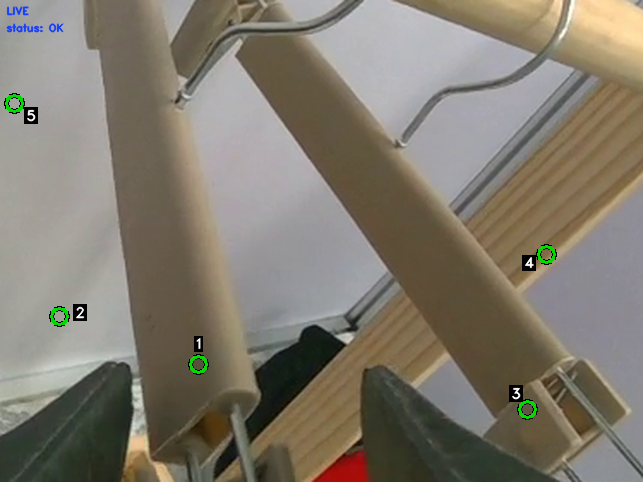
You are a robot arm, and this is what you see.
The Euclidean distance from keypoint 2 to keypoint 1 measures 579 millimeters.
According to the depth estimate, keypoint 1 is 149 millimeters from the camera.
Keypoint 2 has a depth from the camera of 681 millimeters.
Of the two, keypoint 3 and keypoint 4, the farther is keypoint 4.
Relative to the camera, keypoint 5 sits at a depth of 460 millimeters.
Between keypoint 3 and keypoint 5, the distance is 377 millimeters.
